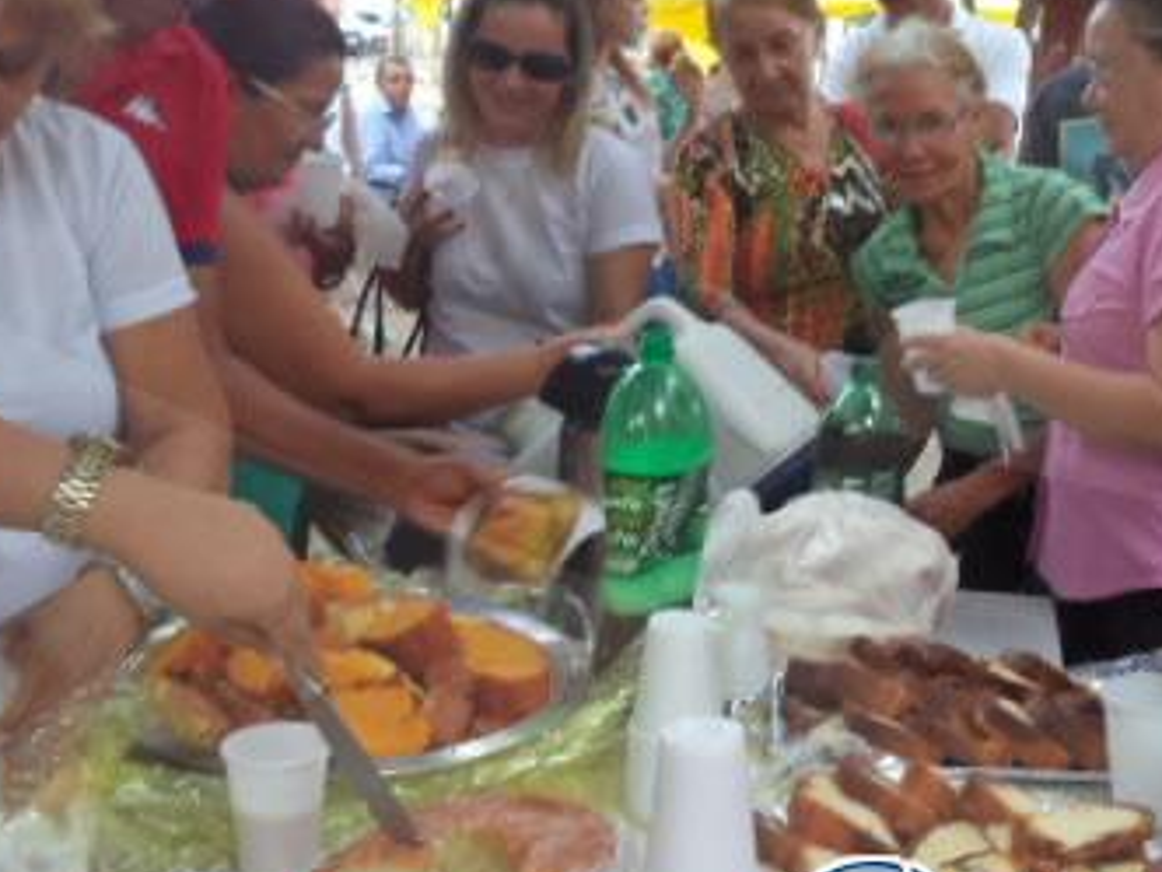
Operator: Going by depth from the camera, is the surface at <33, 467> the nearer one relative to the green plastic soda bottle at <652, 481>?
Robot: Yes
Operator: From the camera, how far is the surface at <495, 747> in meters? Leave out the unit.
Robot: 1.58
Operator: What distance is the surface at <565, 478> from the camera at in meters? Leave out the unit.
Robot: 2.05
Operator: At what distance from the camera does the surface at <1114, 471> appear in meters? Leave out the unit.
Robot: 1.98
Operator: Please estimate how far the green plastic soda bottle at <652, 481> lies from the surface at <495, 747>. (in meters) Leave out the unit.
Robot: 0.36
Operator: Report the point-to-point distance between the surface at <565, 478> and the surface at <1114, 471>. (in meters) Leave out the unit.
Robot: 0.63
